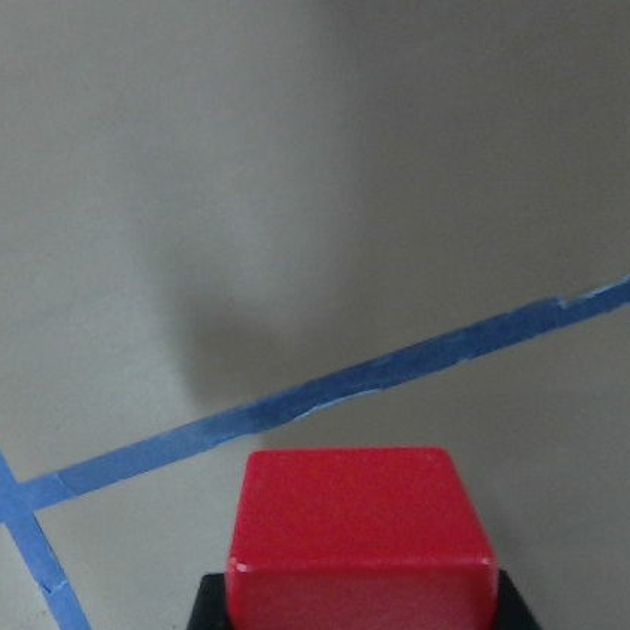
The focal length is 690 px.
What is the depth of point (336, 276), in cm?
21.3
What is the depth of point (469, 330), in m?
0.214
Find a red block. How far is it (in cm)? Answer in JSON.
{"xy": [362, 566], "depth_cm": 13.3}
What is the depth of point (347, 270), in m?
0.213
